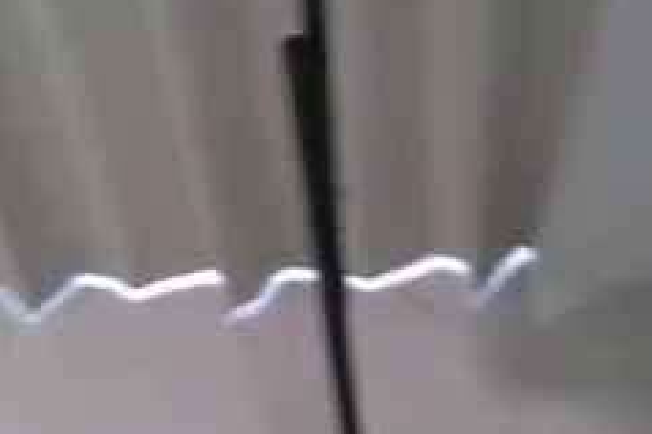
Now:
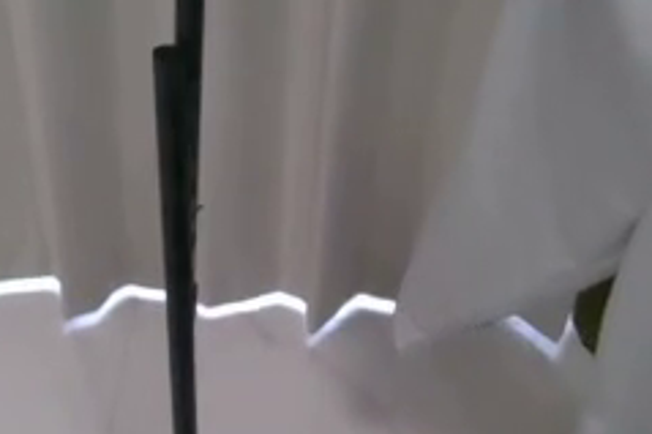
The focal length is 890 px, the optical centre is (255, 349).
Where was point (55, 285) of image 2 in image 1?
[215, 277]
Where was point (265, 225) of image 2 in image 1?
[416, 197]
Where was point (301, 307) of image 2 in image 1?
[461, 268]
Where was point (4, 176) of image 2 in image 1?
[154, 177]
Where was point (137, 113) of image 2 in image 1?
[277, 100]
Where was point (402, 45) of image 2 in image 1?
out of view
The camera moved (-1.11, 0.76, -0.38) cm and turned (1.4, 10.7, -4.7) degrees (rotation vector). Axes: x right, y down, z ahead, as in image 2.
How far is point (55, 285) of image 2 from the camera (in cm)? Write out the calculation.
In image 1: (215, 277)
Lens distortion: small
Without the rotation = (215, 277) rotated by (-1.4, -10.7, 4.7) degrees = (51, 287)
Disparity in x = 51 - 55 = -4 px, too small to triangulate
Estimated depth ≈ 163.4 cm
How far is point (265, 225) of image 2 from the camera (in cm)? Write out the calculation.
In image 1: (416, 197)
Lens distortion: small
Without the rotation = (416, 197) rotated by (-1.4, -10.7, 4.7) degrees = (259, 228)
Disparity in x = 259 - 265 = -6 px, too small to triangulate
Estimated depth ≈ 153.6 cm
